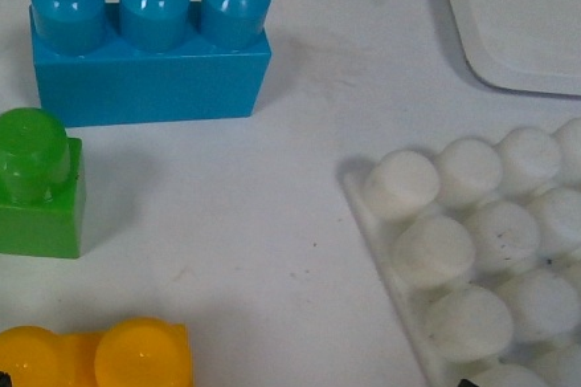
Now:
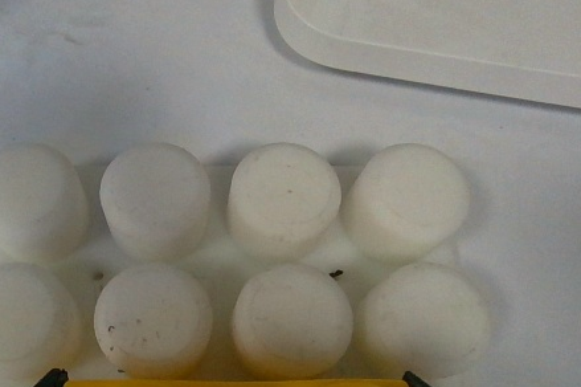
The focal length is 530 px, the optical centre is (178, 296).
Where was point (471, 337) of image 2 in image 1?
out of view
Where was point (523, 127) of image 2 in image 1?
out of view
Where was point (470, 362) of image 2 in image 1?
out of view
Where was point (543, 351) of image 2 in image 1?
out of view
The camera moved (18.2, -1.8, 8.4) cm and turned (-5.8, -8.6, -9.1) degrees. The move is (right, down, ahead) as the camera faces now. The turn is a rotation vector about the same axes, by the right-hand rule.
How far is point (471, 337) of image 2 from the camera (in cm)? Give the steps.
Same point in image 1: out of view, so can't triangulate
Depth ~ 10.8 cm
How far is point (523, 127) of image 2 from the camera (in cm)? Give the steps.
Same point in image 1: out of view, so can't triangulate
Depth ~ 14.4 cm
